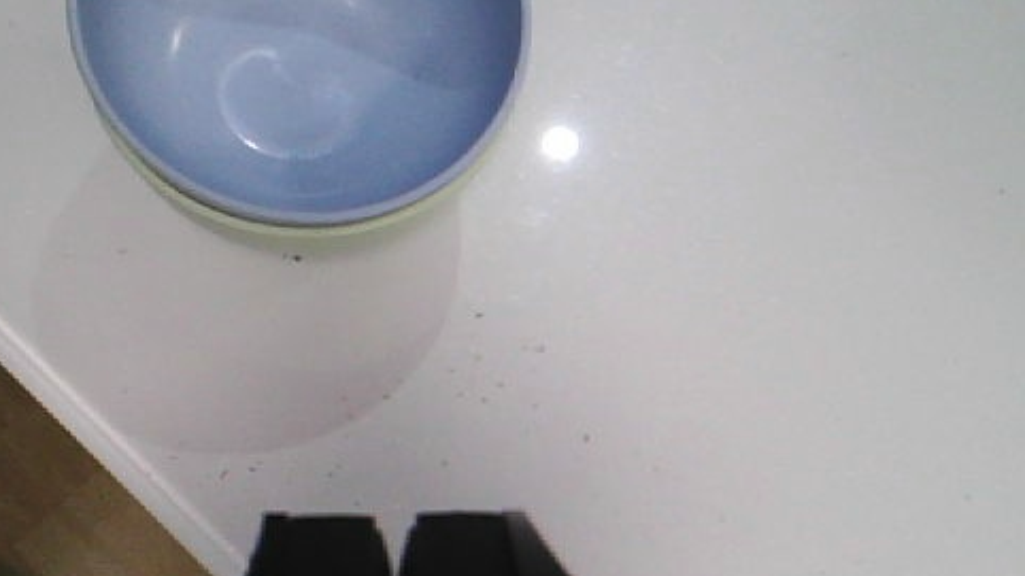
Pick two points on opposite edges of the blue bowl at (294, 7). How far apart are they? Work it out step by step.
Actual size ≈ 13.4 cm
Edges: (71, 26), (526, 26)
Size in pixels = 526 − 71 = 455 px
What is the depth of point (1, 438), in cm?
105.4
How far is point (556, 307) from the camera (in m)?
0.36
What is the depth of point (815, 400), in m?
0.35
